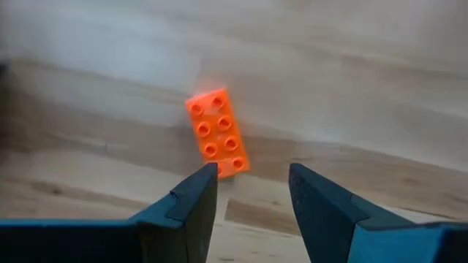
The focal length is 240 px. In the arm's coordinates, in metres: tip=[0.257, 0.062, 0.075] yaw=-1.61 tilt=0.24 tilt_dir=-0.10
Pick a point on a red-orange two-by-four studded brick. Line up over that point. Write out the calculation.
Red-orange two-by-four studded brick: pixel (217, 132)
Going straight down, the gripper lands at: (247, 146)
Gap right in the picture ≈ -0.023 m
Gap up in the picture ≈ 0.013 m
Picture right, in the arm's axes = (cos(yaw), sin(yaw)) = (cos(-1.61), sin(-1.61)) = (-0.039, -0.999)
Picture up, in the arm's axes = (-sin(yaw), cos(yaw)) = (0.999, -0.039)
Move = gap right · picture right + gap up · picture up = -0.023 · (-0.039, -0.999) + 0.013 · (0.999, -0.039) = (0.014, 0.022) m
Goal = tip + move = (0.257, 0.062) + (0.014, 0.022) = (0.271, 0.084) m
Distance to move = √(0.014² + 0.022²) = 0.026 m
Lined up already (within 0.02 m)? 0.026 ≥ 0.02, so no
